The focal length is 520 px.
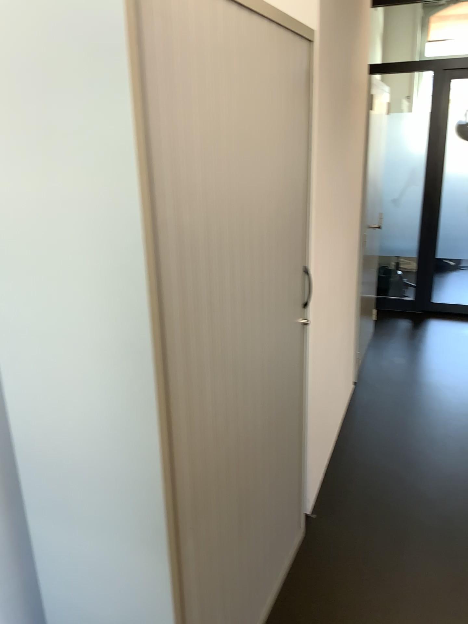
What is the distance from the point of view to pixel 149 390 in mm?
996

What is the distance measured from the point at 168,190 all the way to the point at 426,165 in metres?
4.04

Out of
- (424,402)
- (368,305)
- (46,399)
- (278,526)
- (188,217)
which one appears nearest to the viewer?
(188,217)

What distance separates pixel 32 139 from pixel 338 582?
5.98 feet

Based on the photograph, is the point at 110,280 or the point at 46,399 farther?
the point at 46,399

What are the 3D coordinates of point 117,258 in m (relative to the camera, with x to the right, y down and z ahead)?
(-0.20, -0.08, 0.92)

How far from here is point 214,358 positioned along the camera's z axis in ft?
4.02

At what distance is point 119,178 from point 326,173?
56.1 inches

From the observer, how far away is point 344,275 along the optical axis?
9.04ft

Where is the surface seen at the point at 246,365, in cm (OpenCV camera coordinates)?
(4, 16, 141)

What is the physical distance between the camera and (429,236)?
15.2 ft

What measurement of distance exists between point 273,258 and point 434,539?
1436mm

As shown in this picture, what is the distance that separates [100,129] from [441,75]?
4.21 m

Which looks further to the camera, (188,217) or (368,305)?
(368,305)

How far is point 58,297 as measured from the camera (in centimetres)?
100

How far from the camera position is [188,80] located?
983 millimetres

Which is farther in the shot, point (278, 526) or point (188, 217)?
point (278, 526)

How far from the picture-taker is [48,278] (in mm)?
1001

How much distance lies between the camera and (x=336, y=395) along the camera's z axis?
2797mm

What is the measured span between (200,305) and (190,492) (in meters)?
0.43

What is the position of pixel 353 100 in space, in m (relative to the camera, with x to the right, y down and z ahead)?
(0.61, -1.03, 2.62)

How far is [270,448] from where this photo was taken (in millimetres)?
1689

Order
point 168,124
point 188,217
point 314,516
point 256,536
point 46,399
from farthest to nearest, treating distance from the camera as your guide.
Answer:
point 314,516 > point 256,536 > point 46,399 > point 188,217 > point 168,124
